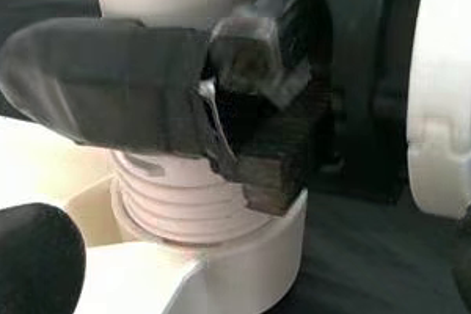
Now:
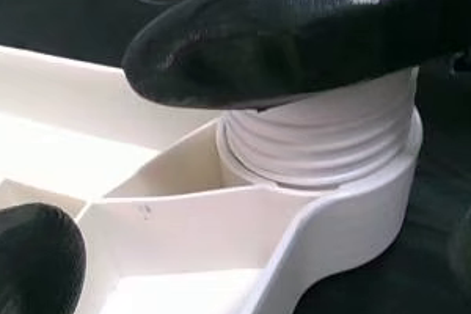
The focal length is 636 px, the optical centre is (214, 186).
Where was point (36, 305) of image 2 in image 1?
on the gripper
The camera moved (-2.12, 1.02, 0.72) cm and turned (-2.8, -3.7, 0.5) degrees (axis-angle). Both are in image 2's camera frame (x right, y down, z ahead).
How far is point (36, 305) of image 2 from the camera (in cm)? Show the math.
In image 1: it moves with the camera, so can't triangulate
Depth ≈ 8.0 cm
